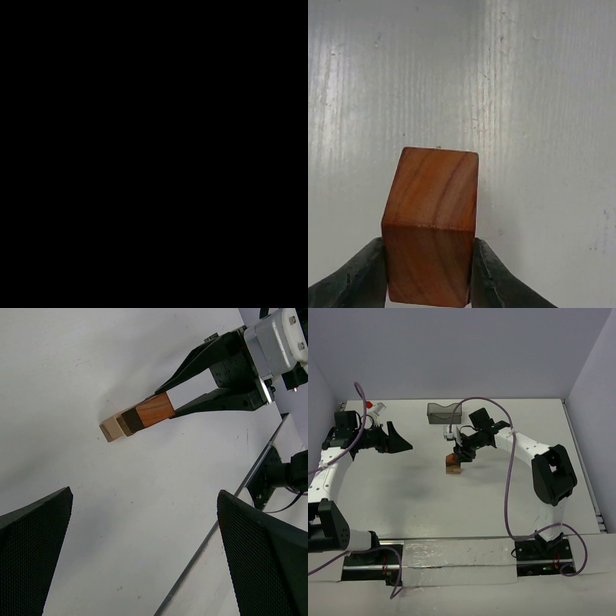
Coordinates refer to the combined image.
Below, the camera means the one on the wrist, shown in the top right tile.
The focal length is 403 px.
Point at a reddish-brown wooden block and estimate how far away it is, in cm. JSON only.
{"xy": [430, 226], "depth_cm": 12.4}
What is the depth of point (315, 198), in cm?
24.5
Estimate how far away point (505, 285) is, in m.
0.10
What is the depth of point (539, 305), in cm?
8.6
